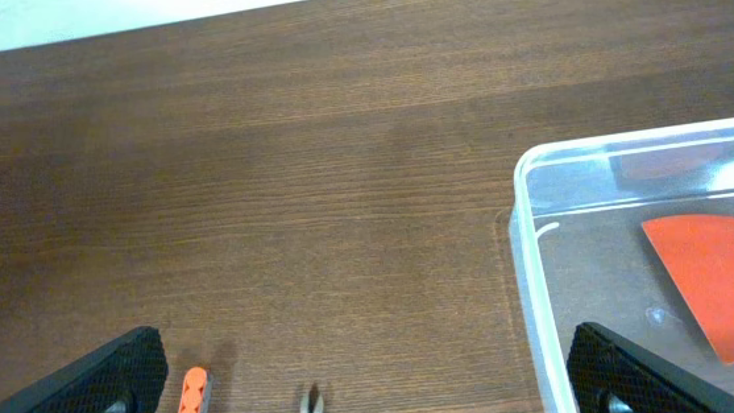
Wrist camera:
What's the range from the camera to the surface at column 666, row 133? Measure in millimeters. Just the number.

230

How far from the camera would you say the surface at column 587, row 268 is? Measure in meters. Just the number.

0.307

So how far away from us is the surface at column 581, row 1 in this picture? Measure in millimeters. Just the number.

392

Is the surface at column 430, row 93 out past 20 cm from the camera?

yep

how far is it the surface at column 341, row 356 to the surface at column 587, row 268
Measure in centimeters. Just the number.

18.9

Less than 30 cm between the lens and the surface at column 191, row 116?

nope

